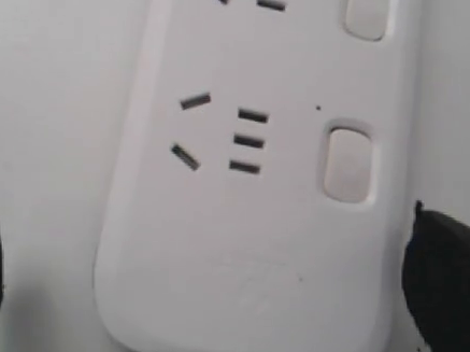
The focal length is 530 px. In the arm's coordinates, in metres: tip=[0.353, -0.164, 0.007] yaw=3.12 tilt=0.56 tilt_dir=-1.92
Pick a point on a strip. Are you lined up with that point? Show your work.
Strip: pixel (268, 176)
Where the gripper would land: (208, 272)
Offset right in the picture ~ 0.016 m
Offset up in the picture ~ 0.022 m
Picture right, in the arm's axes = (cos(yaw), sin(yaw)) = (cos(3.12), sin(3.12)) = (-1.000, 0.022)
Picture up, in the arm's axes = (-sin(yaw), cos(yaw)) = (-0.022, -1.000)
Move = offset right * picture right + offset up * picture up = 0.016 * (-1.000, 0.022) + 0.022 * (-0.022, -1.000) = (-0.016, -0.022) m
Goal = tip + move = (0.353, -0.164) + (-0.016, -0.022) = (0.337, -0.186) m
Length of the move = sqrt((-0.016)**2 + (-0.022)**2) = 0.027 m
Lined up (within 0.02 m)? 0.027 >= 0.02, so no
